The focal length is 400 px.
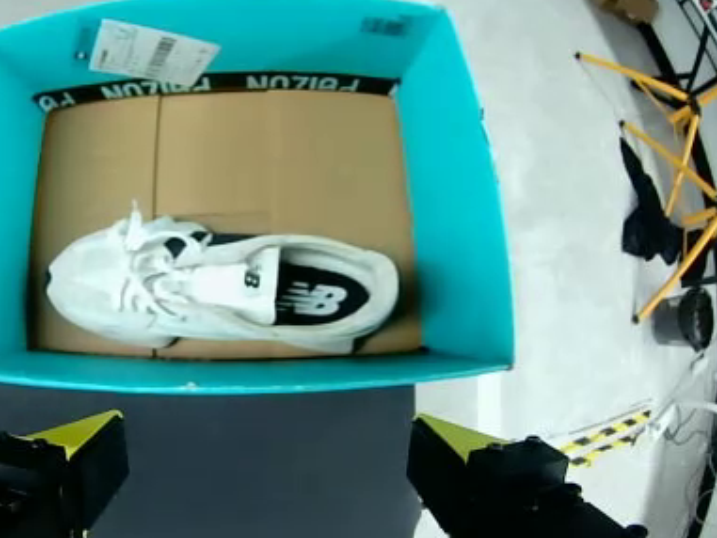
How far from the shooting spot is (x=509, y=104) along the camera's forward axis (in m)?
1.457

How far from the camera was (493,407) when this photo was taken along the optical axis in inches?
49.21

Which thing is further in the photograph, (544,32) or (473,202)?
(544,32)

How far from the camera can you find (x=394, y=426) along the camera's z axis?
1.222 ft

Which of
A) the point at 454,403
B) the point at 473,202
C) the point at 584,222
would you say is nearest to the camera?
the point at 473,202

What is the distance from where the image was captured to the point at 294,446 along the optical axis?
34.6 cm

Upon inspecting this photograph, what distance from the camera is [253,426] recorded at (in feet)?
1.114

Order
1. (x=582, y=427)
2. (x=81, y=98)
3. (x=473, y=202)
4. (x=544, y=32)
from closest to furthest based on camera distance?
(x=473, y=202), (x=81, y=98), (x=582, y=427), (x=544, y=32)

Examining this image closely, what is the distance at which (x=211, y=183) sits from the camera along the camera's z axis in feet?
1.175

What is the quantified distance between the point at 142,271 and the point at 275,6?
9.12 inches

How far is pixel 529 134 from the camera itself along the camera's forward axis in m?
1.456

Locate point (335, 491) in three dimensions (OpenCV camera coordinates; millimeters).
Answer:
(-13, 218, 349)

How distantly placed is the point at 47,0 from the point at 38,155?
165.0 centimetres

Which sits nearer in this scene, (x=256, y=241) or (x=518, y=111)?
(x=256, y=241)

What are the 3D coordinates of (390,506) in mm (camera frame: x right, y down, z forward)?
(45, 243, 360)

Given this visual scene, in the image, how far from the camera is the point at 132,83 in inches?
12.69

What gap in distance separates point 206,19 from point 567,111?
176.2 centimetres

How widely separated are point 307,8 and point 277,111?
0.132m

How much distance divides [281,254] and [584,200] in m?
1.596

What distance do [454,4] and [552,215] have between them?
3.344 feet

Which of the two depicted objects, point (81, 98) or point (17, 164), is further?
point (81, 98)

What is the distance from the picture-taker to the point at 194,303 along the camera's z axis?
248 mm

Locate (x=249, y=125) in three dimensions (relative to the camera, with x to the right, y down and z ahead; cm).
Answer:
(-10.5, -14.7, 37.5)
